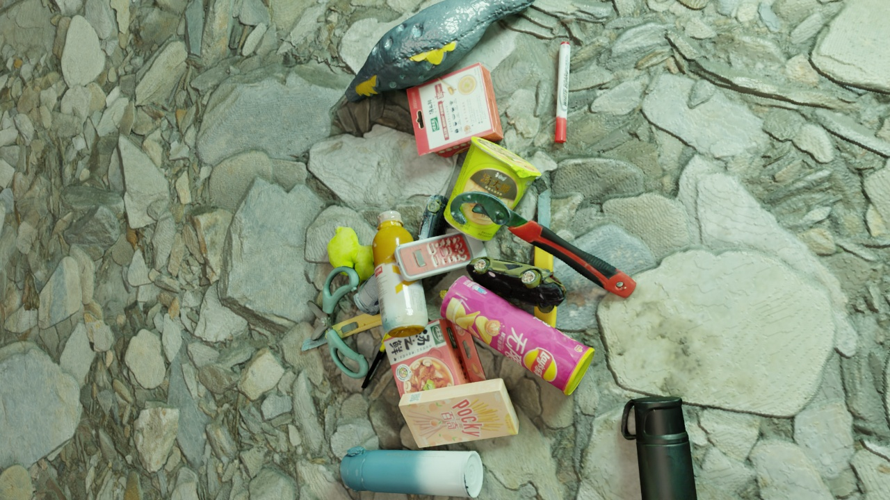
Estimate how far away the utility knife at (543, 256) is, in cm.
91.0
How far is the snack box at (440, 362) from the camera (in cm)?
96.1
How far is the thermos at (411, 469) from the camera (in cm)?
95.5
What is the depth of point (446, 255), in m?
0.92
